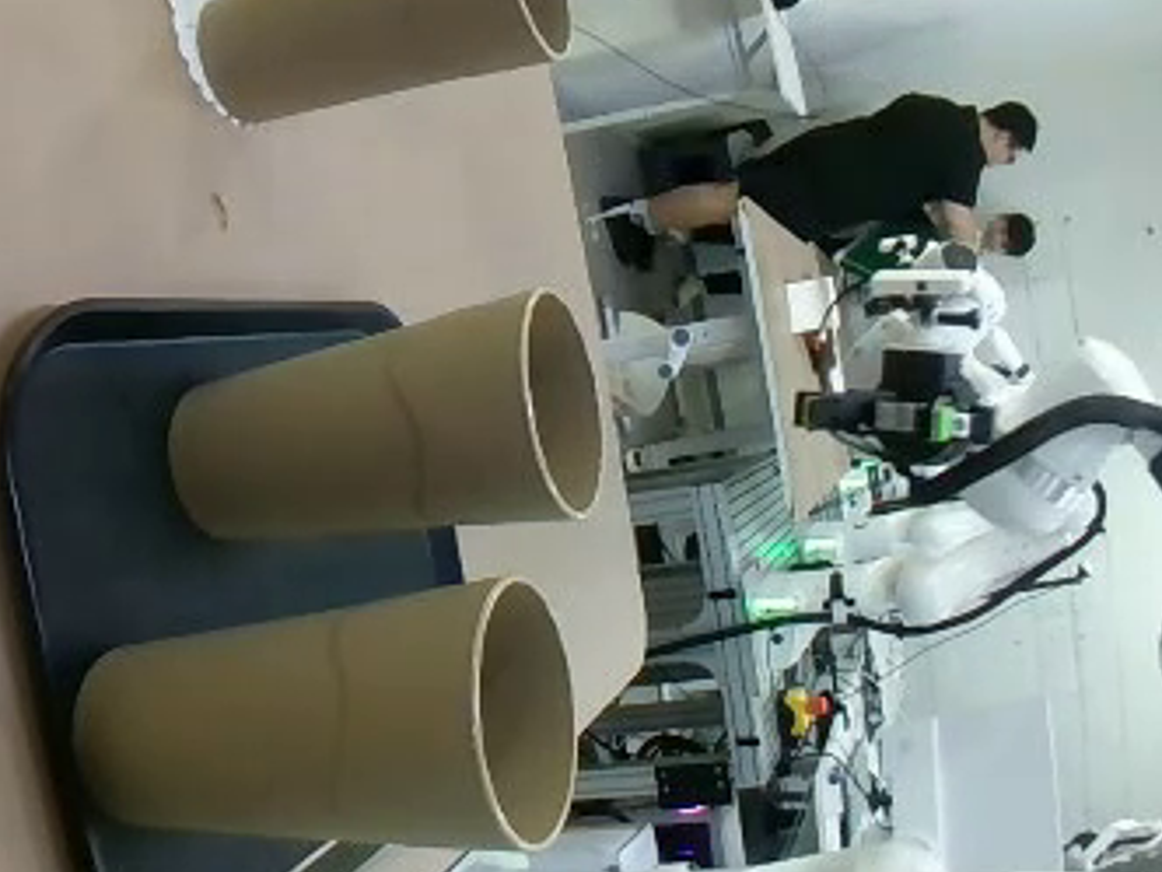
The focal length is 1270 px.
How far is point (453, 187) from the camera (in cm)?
84.0
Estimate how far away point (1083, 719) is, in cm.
387.5
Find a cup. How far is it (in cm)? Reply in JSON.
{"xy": [407, 719], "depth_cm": 36.2}
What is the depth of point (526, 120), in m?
1.014
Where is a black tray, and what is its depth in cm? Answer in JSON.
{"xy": [113, 569], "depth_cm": 45.7}
